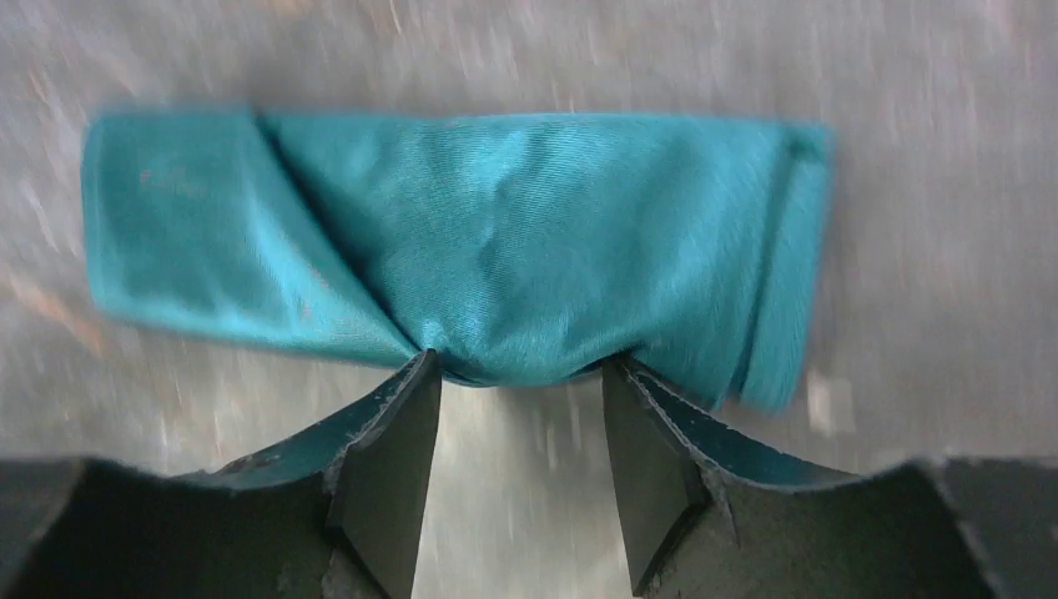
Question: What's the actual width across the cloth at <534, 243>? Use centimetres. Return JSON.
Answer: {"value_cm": 7.6}

